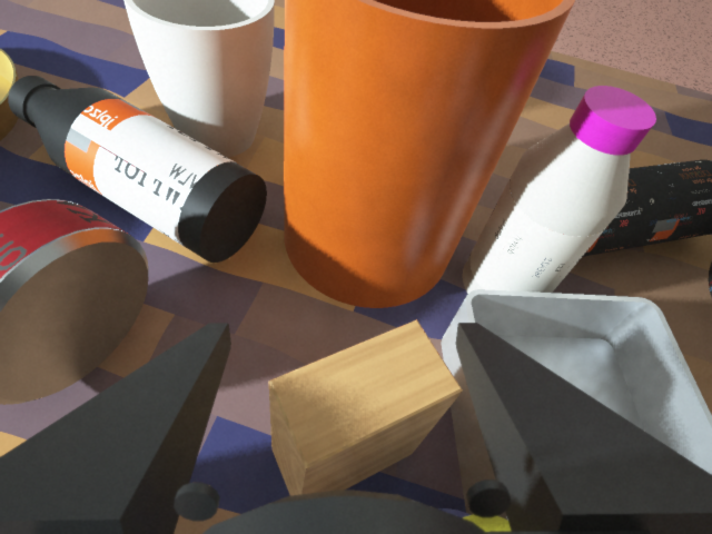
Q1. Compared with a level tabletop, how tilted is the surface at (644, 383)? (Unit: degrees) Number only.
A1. 90

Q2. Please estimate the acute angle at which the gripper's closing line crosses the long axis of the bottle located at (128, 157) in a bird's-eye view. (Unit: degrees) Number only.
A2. 33

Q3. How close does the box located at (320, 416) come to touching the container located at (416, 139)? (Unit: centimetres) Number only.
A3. 5.4

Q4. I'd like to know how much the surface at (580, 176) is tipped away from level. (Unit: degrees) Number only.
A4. 63

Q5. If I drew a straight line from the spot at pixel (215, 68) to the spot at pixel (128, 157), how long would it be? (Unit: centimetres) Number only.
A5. 6.9

